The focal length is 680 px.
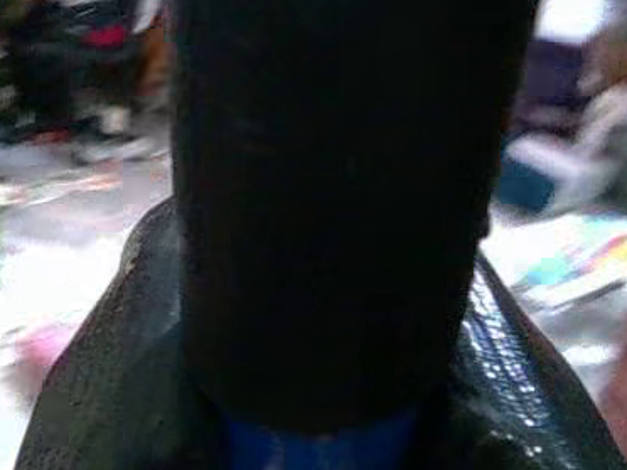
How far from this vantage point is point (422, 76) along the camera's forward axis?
5.5 cm

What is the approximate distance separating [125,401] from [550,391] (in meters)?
0.037

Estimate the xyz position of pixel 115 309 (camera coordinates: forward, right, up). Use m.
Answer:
(0.065, -0.019, -0.007)

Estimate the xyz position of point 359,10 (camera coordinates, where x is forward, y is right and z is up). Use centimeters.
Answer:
(5.2, 0.4, 1.7)

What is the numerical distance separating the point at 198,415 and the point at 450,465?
2.2 centimetres

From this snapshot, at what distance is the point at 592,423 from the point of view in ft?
0.210

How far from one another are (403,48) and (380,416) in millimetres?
31

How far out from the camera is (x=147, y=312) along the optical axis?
6.3 centimetres

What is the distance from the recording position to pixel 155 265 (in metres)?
0.068

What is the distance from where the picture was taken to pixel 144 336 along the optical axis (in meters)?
0.061

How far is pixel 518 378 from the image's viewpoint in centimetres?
6.4

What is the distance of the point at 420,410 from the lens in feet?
0.214

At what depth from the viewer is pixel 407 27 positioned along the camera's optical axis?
5.3 cm

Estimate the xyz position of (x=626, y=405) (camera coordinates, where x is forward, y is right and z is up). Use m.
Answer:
(0.774, 0.321, -0.174)

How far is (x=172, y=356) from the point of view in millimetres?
60
